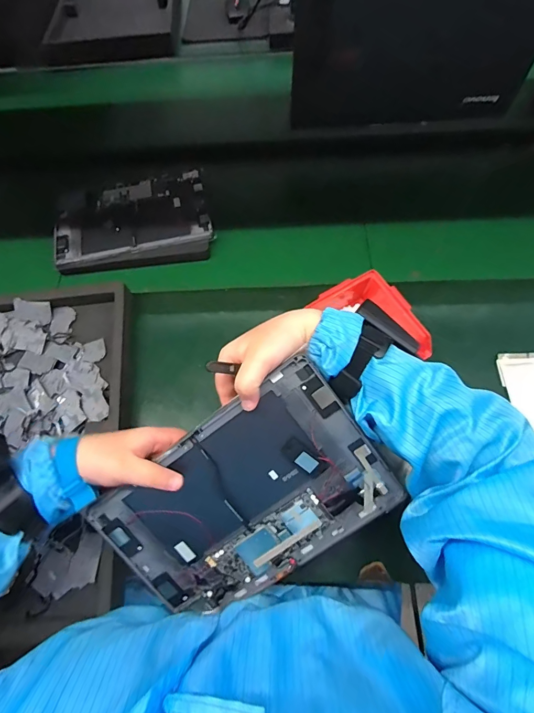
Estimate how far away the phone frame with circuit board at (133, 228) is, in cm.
61.7
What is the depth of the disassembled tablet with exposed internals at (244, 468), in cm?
34.2
